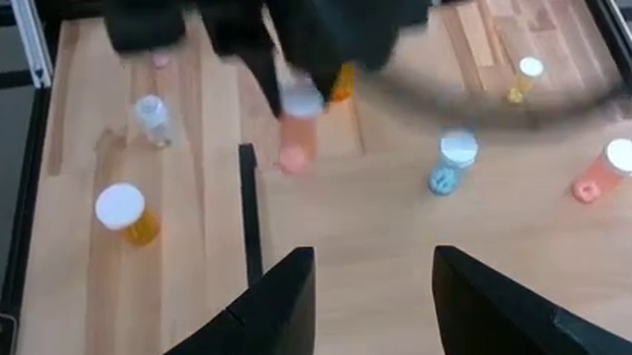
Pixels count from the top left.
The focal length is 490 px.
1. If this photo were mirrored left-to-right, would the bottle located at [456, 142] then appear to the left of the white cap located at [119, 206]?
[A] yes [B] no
A
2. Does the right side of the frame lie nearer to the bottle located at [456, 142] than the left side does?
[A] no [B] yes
B
